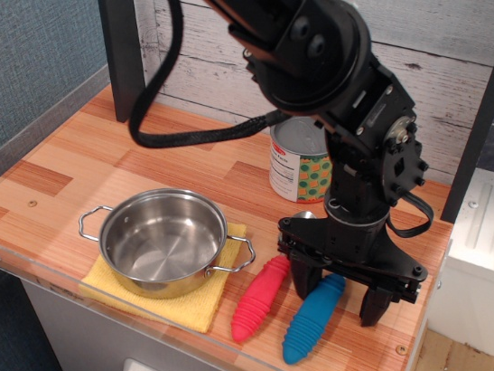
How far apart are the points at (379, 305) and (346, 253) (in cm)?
4.7
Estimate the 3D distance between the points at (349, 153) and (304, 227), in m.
0.08
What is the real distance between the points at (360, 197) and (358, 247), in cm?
4.6
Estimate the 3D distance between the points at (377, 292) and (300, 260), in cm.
5.6
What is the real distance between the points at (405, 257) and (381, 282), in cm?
2.3
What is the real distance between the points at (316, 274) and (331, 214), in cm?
10.0
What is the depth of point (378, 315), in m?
0.38
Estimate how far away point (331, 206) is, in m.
0.33
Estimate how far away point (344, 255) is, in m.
0.36
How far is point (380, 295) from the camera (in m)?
0.36
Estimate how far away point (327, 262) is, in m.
0.39
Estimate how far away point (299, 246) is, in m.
0.39
